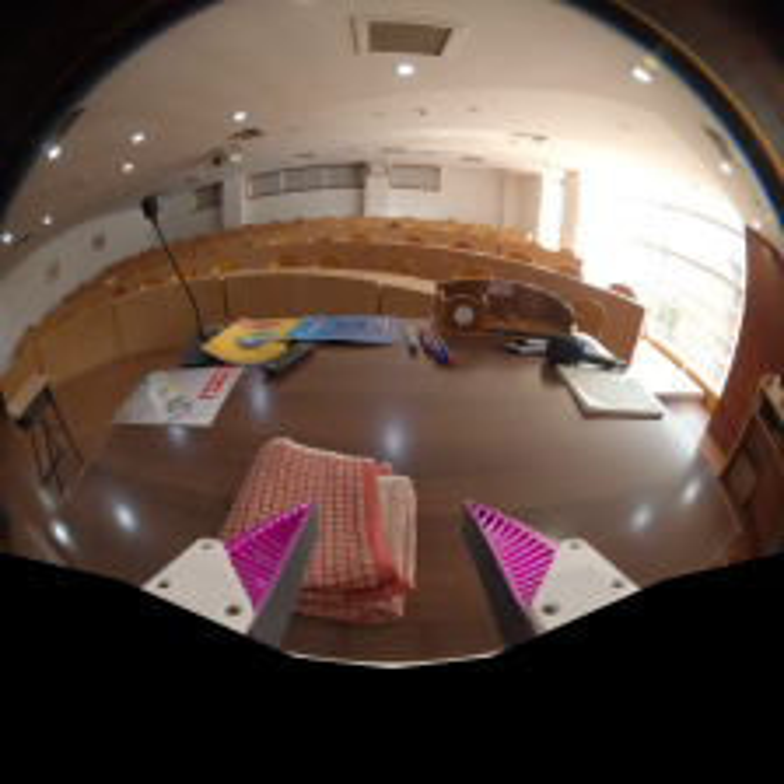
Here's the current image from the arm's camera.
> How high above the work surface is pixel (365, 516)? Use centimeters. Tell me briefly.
It's 2.8 cm up.
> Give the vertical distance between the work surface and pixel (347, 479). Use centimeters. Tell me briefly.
It's 2.9 cm up.
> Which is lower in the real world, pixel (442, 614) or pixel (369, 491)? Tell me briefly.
Pixel (442, 614) is lower.
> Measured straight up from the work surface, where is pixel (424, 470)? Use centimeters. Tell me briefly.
It's 0.0 cm up.
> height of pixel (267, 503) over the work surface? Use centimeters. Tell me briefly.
It's 4.0 cm up.
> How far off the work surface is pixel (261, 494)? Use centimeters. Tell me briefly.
It's 4.4 cm up.
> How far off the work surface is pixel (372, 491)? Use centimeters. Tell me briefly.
Its height is 2.8 cm.
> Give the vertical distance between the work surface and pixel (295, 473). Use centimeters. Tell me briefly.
Its height is 3.9 cm.
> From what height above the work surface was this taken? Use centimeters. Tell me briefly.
The camera is at 29.4 cm.
